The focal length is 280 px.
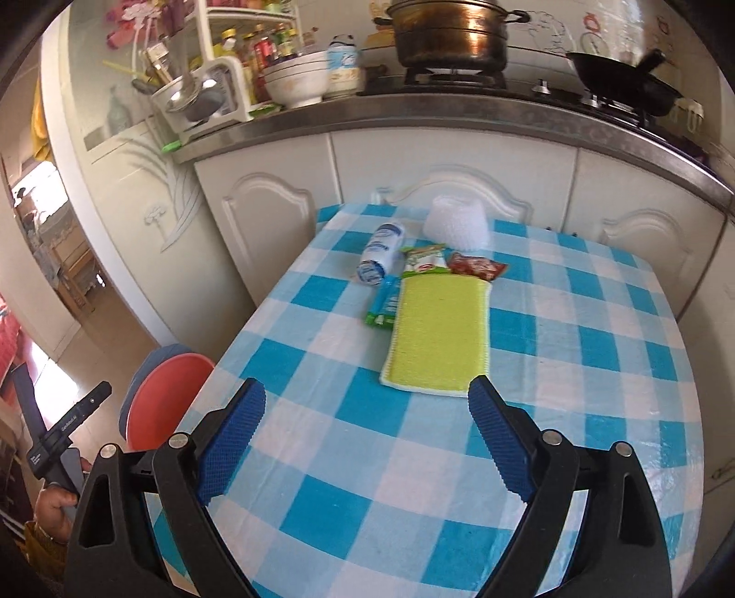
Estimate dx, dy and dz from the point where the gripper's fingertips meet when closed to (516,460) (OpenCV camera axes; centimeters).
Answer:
(4.3, 1.0, -6.1)

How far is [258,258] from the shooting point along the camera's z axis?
724 mm

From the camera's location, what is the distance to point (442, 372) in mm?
227

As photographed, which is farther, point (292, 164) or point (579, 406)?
point (292, 164)

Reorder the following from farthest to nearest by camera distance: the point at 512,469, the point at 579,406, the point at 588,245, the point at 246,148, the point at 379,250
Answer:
the point at 246,148 → the point at 588,245 → the point at 379,250 → the point at 579,406 → the point at 512,469

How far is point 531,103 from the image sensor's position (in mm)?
262

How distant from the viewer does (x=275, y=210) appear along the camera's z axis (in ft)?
1.916

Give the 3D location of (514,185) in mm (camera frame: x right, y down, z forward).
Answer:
(231, -190, 381)

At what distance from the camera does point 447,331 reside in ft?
0.796

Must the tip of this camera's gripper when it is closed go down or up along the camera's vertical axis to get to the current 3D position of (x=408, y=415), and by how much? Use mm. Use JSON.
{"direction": "down", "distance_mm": 56}

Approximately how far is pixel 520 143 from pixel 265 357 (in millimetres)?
449

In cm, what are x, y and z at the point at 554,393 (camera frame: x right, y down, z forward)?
(17.1, 8.2, 21.2)

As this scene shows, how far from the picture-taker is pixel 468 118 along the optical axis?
1.034 ft

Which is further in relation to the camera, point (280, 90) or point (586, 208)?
point (280, 90)

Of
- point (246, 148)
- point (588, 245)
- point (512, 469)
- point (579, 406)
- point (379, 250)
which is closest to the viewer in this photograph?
point (512, 469)

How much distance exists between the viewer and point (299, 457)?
0.667 feet

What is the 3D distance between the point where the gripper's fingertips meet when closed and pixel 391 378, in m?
0.111

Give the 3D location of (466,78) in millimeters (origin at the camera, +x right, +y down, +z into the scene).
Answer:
(208, -484, 437)

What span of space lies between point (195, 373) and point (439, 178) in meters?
0.529

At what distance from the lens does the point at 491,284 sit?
1.051 ft

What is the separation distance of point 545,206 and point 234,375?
0.506 m

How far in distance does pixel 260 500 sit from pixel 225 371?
0.143 m

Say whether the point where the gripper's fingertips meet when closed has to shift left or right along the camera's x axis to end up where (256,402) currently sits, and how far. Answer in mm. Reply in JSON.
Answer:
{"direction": "left", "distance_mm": 46}

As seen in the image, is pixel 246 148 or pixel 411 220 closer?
pixel 411 220

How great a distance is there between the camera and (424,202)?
462 millimetres

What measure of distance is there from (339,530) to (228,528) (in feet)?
0.309

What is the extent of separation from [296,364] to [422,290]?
144 millimetres
